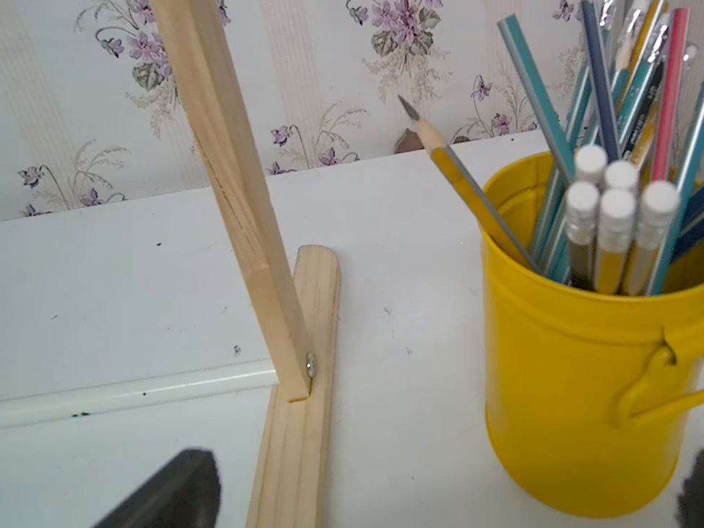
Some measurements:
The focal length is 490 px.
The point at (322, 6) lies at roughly 0.44m from the camera.
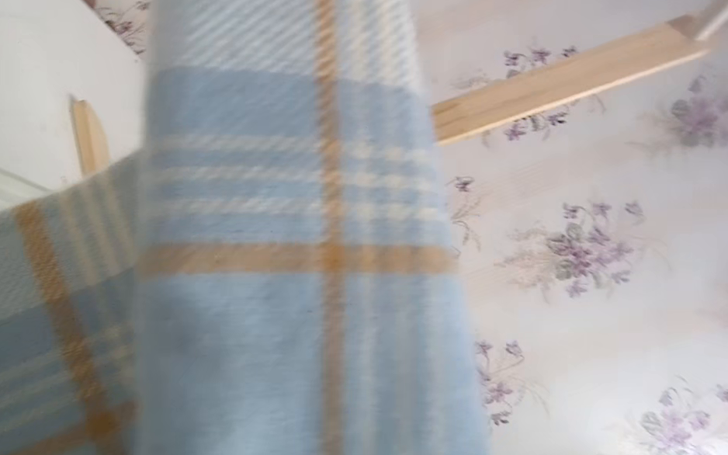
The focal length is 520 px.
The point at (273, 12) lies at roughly 0.13m from the camera.
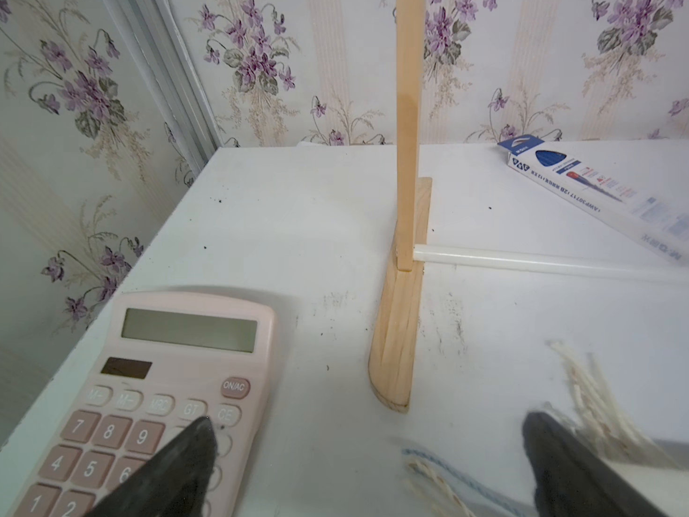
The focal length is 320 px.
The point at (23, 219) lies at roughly 0.29m from the camera.
